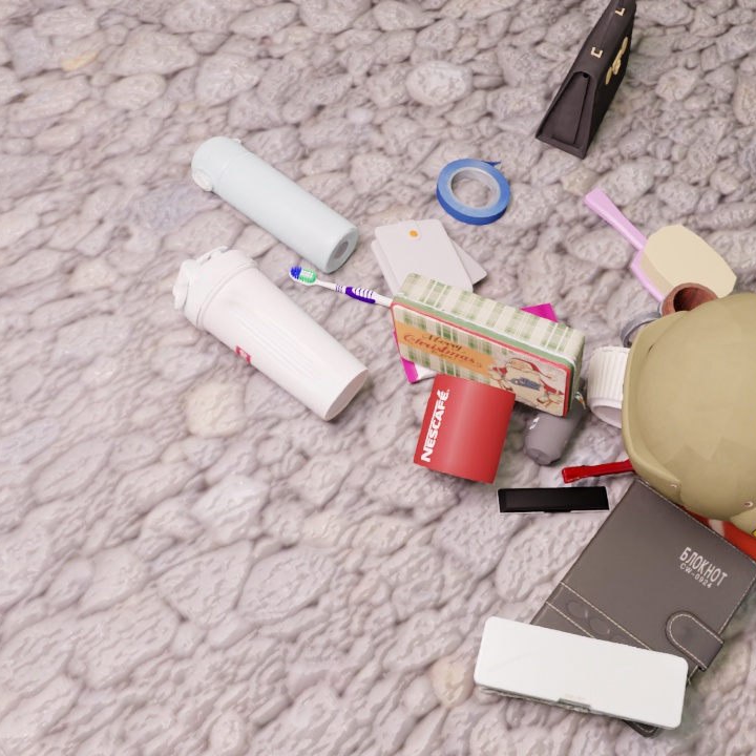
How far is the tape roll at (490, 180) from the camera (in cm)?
121.4
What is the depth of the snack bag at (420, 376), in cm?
111.3
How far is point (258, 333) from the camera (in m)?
0.977
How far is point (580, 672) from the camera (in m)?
0.885
